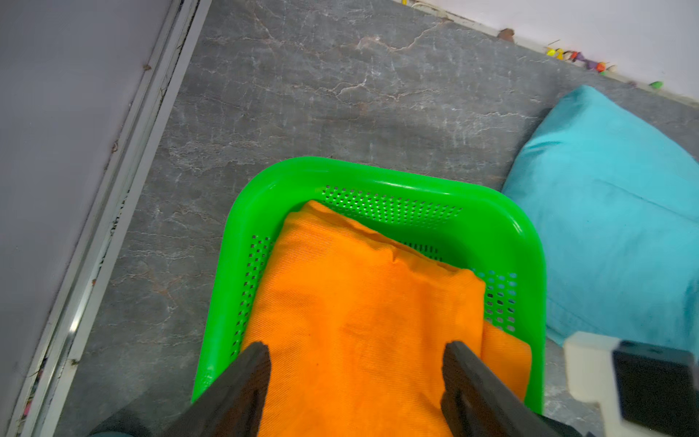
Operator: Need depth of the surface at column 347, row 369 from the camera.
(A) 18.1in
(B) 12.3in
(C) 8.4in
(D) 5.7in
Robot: C
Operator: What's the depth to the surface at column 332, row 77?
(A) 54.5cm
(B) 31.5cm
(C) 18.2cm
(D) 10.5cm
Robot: B
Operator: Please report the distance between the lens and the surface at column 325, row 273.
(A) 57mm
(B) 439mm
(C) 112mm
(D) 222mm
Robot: D
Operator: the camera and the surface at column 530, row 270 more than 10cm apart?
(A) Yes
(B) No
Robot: A
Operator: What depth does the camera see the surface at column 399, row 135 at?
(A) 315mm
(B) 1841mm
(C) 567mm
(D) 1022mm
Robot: A
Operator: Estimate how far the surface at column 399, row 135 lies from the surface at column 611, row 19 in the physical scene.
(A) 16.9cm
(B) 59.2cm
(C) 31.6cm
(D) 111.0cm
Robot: C
